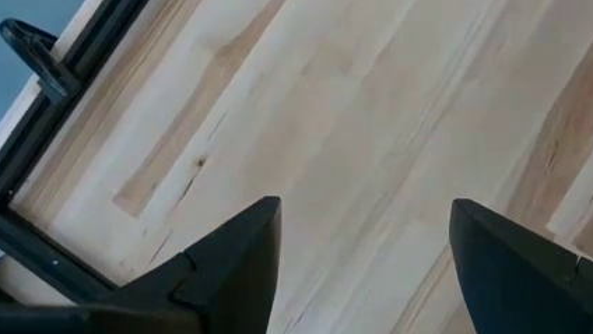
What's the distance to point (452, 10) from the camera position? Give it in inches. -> 13.7 inches
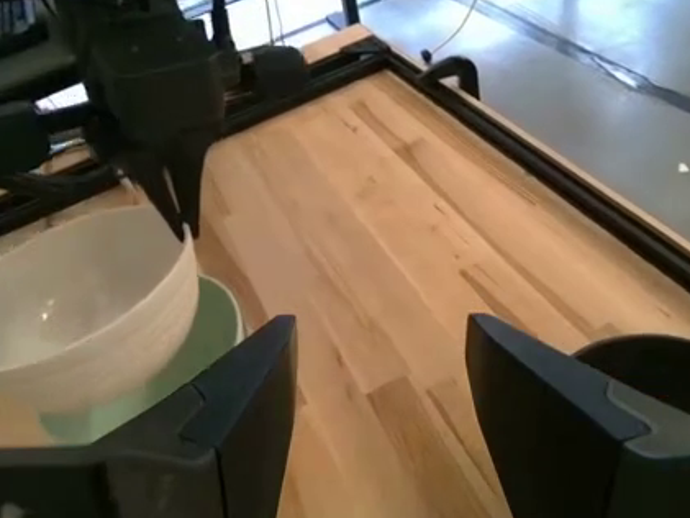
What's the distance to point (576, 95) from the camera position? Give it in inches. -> 85.0 inches
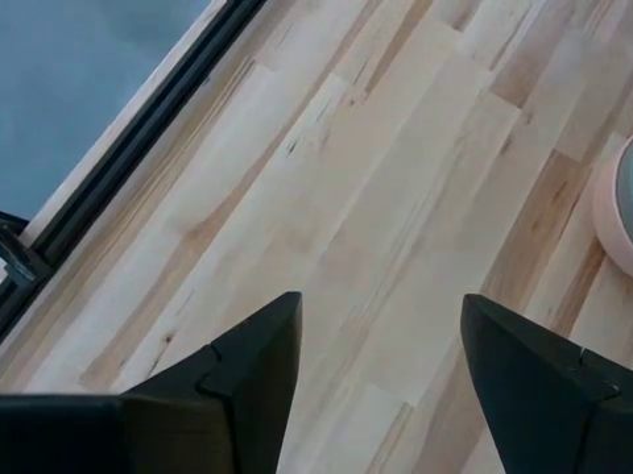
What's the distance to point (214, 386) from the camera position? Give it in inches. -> 2.5 inches
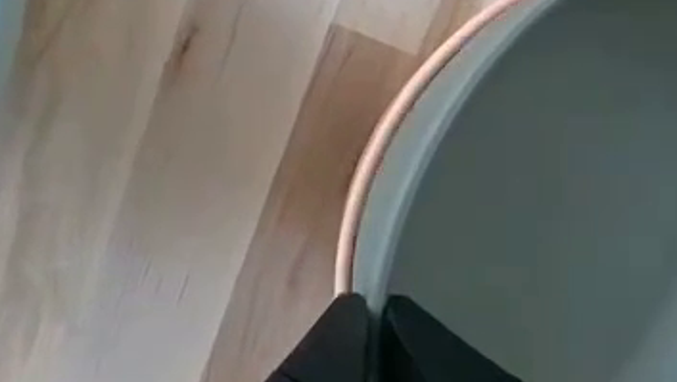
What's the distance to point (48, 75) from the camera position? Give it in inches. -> 7.6 inches
